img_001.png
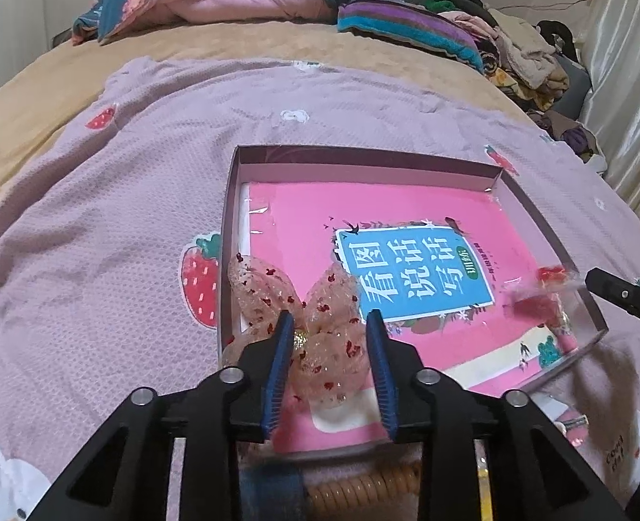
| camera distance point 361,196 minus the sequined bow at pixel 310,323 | 11.7 cm |
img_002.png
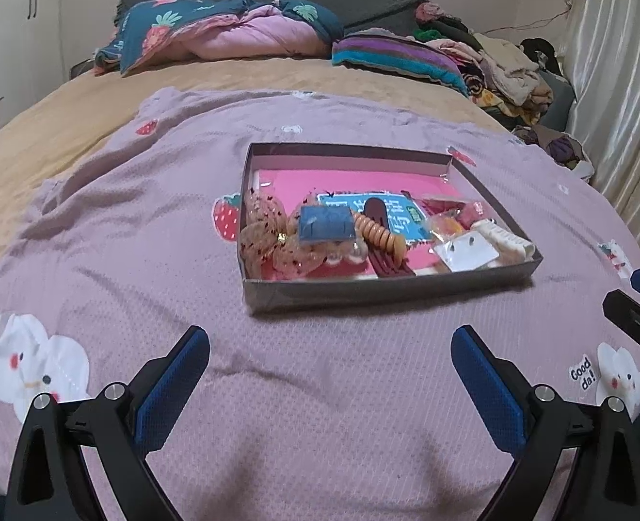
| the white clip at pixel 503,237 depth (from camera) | 27.2 cm |
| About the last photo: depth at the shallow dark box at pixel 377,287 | 22.1 cm |
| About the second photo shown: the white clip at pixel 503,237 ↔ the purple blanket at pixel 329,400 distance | 23.6 cm |
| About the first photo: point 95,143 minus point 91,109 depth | -5.4 cm |
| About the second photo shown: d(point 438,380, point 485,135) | 66.4 cm |
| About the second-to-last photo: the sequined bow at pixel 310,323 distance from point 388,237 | 11.9 cm |
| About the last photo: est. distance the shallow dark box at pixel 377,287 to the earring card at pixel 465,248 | 11.5 cm |
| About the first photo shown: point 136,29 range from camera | 69.1 cm |
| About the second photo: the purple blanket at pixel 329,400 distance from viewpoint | 18.6 cm |
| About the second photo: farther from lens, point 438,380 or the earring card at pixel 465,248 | the earring card at pixel 465,248 |
